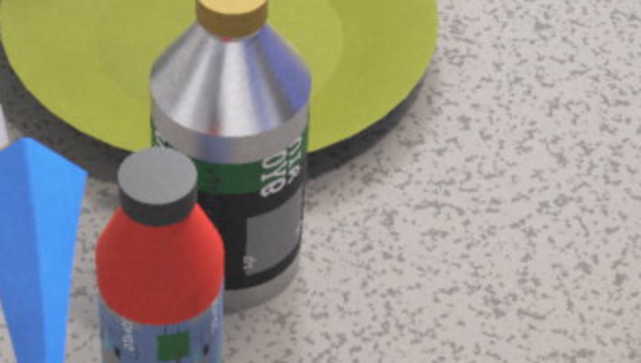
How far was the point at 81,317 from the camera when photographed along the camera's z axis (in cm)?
79.0

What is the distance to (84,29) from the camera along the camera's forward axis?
91.6 centimetres

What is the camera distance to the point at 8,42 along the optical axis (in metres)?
0.879

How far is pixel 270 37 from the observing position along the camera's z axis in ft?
2.349

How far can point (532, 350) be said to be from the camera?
2.593 feet

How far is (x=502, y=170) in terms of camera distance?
34.19 inches

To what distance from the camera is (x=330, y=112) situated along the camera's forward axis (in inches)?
34.41

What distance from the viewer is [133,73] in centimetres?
89.8
